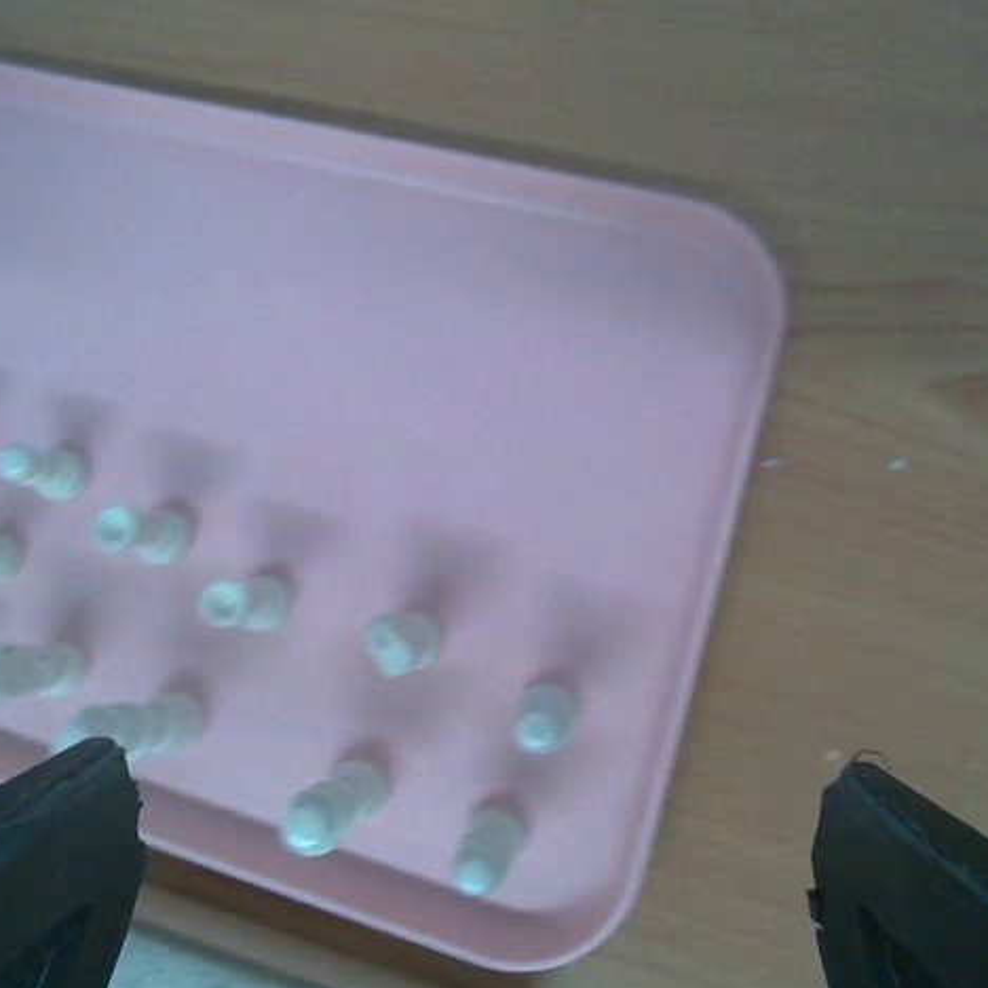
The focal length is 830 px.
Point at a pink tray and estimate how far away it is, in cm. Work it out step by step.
Position in the image: (457, 385)
Edges: (161, 847), (340, 130)
Span in pixels = √((340 - 161)² + (847 - 130)²) = 739 px
Physical span ≈ 22.3 cm
Depth = focal length × physical span / span in pixels = 830 × 22.3 / 739 = 25.0 cm
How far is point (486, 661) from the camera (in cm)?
23.9
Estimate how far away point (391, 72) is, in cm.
27.3
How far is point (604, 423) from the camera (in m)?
0.245
